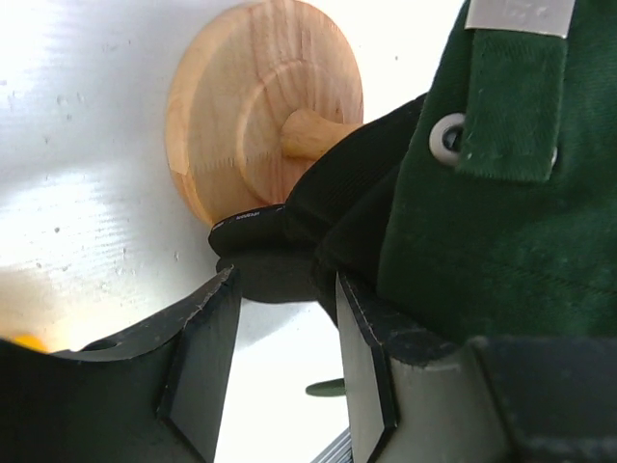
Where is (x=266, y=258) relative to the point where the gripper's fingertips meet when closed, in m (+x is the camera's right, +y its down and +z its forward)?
(-0.011, -0.006, 0.026)

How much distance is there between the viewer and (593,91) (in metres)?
0.091

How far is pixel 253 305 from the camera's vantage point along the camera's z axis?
305 mm

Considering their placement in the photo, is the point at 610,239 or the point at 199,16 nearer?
the point at 610,239

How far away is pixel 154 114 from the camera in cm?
19.7

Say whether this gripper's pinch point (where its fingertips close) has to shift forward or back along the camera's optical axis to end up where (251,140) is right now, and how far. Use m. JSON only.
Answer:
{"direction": "forward", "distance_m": 0.062}

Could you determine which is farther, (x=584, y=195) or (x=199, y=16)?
(x=199, y=16)

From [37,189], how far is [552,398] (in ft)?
0.658

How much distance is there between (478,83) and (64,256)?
194 mm

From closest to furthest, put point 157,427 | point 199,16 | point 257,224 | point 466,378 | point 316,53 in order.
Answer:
point 466,378 → point 157,427 → point 257,224 → point 199,16 → point 316,53

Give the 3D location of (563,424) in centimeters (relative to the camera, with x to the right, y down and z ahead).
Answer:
(2.0, 1.5, 2.9)

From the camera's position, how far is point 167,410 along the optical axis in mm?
73

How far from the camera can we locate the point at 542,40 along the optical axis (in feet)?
0.295

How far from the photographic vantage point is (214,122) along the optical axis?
7.79 inches

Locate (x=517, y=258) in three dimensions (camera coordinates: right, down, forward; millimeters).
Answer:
(58, 6, 100)

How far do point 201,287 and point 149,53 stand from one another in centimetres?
13.2

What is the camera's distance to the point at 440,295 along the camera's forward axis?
0.110 meters

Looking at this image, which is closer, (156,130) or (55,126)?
(55,126)

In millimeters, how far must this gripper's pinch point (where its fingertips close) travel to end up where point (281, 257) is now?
21

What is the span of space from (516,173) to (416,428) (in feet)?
0.228

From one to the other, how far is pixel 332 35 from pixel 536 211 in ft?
0.599

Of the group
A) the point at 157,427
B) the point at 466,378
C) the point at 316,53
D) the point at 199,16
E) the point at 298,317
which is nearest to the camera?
the point at 466,378

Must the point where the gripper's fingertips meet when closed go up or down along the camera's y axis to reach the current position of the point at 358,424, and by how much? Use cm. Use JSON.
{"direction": "down", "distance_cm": 3.3}

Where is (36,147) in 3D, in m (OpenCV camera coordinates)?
(-0.116, -0.039, 0.164)

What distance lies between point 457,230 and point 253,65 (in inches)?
5.84

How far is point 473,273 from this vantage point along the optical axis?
0.105 m

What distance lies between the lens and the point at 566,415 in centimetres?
2.9
